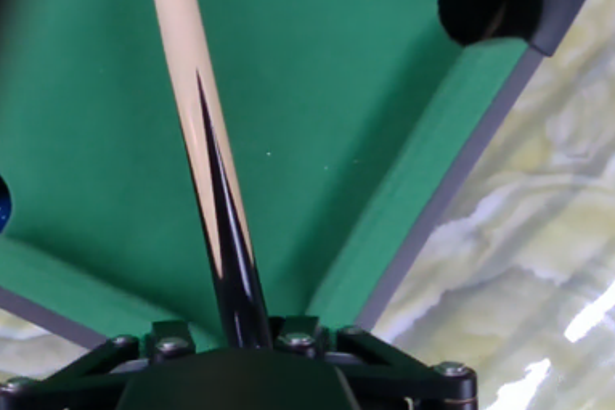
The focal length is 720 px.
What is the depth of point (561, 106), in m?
0.372
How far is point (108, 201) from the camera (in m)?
0.309
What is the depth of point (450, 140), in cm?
29.4
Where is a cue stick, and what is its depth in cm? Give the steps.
Location: (207, 145)
Edges: (176, 101), (217, 92)
Size in pixels = sqrt((217 - 176)^2 + (101 - 92)^2) = 42 px
Actual size: about 1.6 cm
Depth = focal length * actual size / size in pixels = 720 * 1.6 / 42 = 27.4 cm
